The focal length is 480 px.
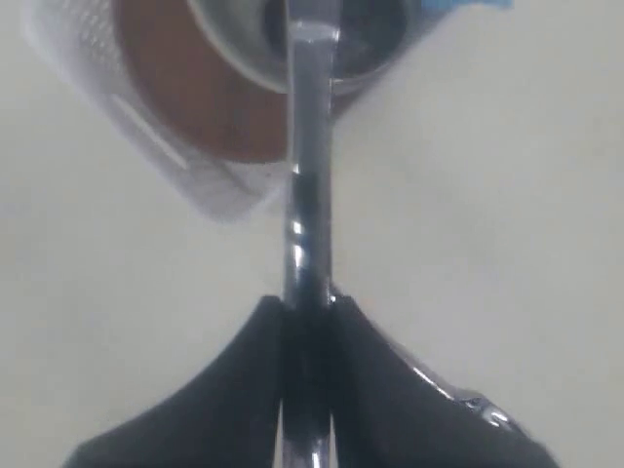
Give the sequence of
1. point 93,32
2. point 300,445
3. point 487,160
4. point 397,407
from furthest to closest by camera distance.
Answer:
point 487,160, point 93,32, point 300,445, point 397,407

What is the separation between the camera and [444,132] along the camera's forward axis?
1.027 ft

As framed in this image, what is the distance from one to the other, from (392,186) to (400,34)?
0.11 meters

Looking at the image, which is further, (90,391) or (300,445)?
(90,391)

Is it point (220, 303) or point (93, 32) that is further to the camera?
point (220, 303)

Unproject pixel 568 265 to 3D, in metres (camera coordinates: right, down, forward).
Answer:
(0.167, 0.034, 0.313)

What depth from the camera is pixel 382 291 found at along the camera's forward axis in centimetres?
32.0

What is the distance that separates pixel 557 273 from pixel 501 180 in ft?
0.23

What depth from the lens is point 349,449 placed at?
0.08 meters

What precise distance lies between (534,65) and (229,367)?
0.986ft

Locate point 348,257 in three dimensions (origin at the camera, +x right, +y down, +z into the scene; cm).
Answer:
(2.6, 3.0, 32.1)

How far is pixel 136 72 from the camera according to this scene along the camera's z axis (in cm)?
26.2

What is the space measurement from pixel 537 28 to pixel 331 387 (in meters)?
0.29

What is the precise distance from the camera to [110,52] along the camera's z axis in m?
0.26

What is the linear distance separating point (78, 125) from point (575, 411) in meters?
0.39

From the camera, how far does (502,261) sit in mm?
314

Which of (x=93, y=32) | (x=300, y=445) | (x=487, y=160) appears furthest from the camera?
(x=487, y=160)

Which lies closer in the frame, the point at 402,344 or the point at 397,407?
the point at 397,407

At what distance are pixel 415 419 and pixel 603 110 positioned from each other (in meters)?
0.31

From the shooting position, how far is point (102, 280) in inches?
13.30

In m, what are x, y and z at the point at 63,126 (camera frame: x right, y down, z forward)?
(-0.171, -0.060, 0.337)

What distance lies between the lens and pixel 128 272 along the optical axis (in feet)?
1.10

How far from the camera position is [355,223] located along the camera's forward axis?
320mm
